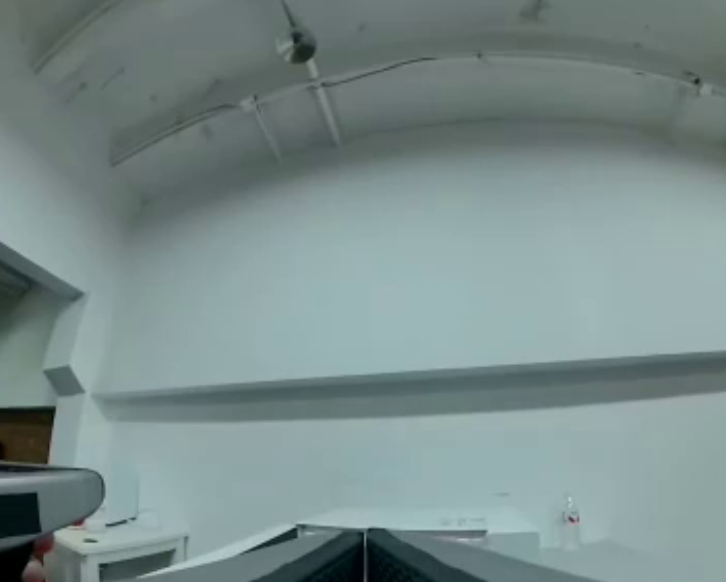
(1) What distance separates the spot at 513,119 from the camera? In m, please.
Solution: 1.86
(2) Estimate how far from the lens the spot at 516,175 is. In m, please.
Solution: 1.59
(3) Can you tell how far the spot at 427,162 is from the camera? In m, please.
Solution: 1.77
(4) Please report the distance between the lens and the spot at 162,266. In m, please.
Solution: 1.87
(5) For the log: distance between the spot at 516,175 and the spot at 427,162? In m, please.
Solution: 0.48
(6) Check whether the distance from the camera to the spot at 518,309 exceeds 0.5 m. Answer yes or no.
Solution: Yes.
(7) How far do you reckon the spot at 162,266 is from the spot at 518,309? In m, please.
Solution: 2.04
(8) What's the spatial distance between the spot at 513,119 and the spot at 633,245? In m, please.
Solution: 1.10
